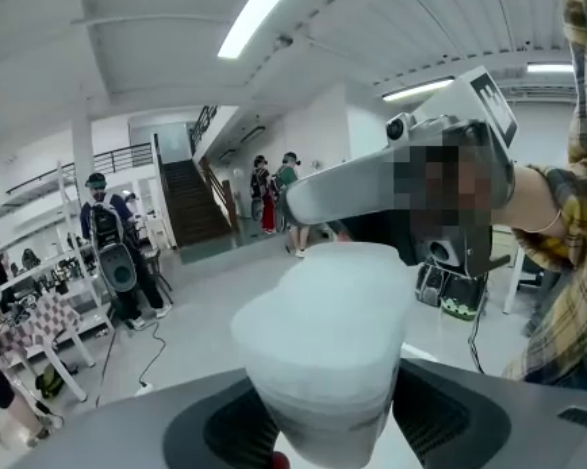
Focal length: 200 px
Compute the norm of the vector from the surface at (356,106) to the surface at (472,281).
A: 5.74 m B: 3.32 m C: 1.11 m D: 1.92 m
Answer: B
Is the surface at (356,106) less than 2 m out from the lens?
A: Yes B: No
Answer: B
Distance of the surface at (501,334) from the lens?
A: 1.71 m B: 0.85 m C: 3.45 m D: 0.42 m
Answer: B
closer one? the surface at (202,275) / the surface at (472,281)
A: the surface at (472,281) B: the surface at (202,275)
Answer: A
Estimate, in the real 3D scene, the distance from the surface at (202,275) to the surface at (206,266).
A: 0.29 m B: 0.14 m C: 0.60 m
Answer: B
I want to know how far the surface at (206,266) is from the camera.
A: 6.72 m B: 1.46 m C: 3.13 m D: 14.42 m
Answer: C
